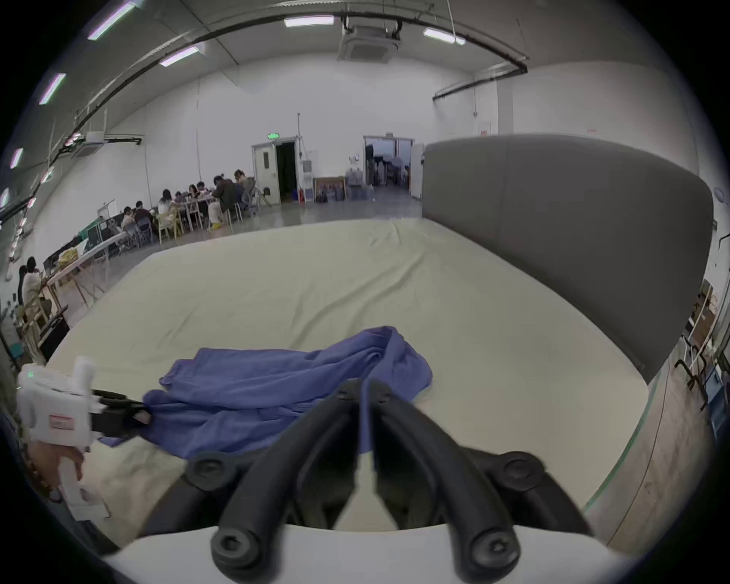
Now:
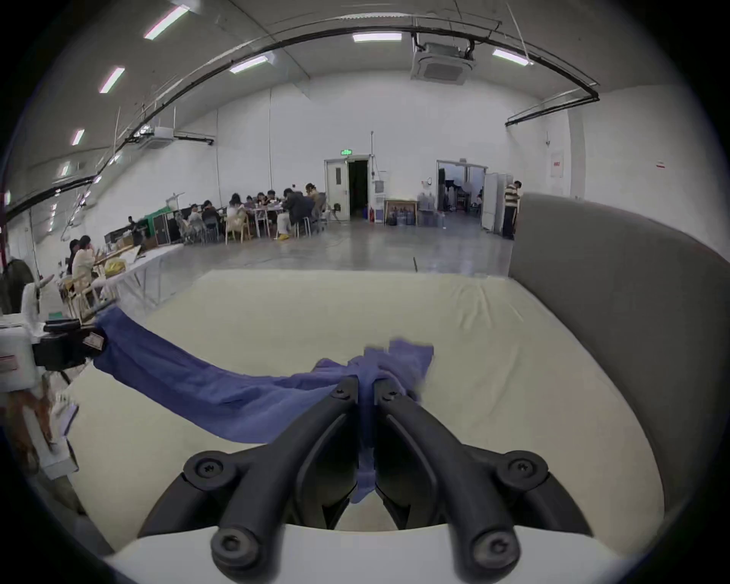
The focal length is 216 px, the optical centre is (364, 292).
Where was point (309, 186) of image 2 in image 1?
[238, 173]
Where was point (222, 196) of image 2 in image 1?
[152, 197]
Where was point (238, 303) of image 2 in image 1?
[180, 265]
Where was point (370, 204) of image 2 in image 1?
[299, 185]
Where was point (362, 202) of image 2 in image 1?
[291, 185]
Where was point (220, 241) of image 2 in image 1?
[154, 241]
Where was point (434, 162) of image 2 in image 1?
[361, 138]
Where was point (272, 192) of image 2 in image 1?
[201, 183]
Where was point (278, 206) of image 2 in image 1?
[208, 196]
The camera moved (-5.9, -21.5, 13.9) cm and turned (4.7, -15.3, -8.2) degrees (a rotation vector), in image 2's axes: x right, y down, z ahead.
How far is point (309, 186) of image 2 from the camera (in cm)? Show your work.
Same point in image 1: (238, 173)
Lens distortion: too large to triangulate
Estimated depth ≈ 522.1 cm
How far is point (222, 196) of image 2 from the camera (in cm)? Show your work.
Same point in image 1: (152, 197)
Lens distortion: too large to triangulate
Estimated depth ≈ 670.2 cm
